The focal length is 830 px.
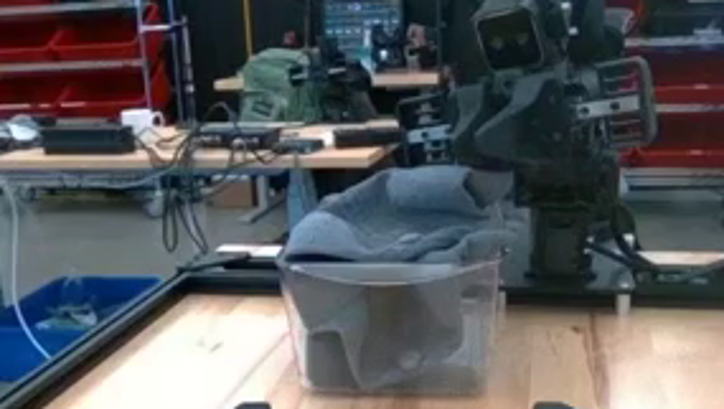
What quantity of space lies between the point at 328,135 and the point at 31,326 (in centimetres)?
143.0

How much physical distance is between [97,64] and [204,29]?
0.697m

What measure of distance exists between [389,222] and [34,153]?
2114 mm

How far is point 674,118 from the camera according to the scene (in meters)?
3.930

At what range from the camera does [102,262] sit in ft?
12.549

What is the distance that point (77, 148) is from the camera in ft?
8.119

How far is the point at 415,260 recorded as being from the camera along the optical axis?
22.36 inches

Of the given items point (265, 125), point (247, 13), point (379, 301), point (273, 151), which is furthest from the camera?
point (247, 13)

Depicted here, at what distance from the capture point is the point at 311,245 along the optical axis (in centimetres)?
56.6

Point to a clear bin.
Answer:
(389, 349)

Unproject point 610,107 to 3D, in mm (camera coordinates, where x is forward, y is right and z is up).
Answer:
(567, 166, 63)

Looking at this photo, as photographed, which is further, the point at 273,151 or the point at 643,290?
the point at 273,151

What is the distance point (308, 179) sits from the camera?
242.0 cm

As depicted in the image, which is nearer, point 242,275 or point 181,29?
point 242,275

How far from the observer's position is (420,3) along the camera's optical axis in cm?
481.9

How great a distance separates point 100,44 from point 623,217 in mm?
4833

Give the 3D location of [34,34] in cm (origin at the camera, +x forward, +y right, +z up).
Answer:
(524.4, -207.0, 106.3)

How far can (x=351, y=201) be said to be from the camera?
2.043 feet
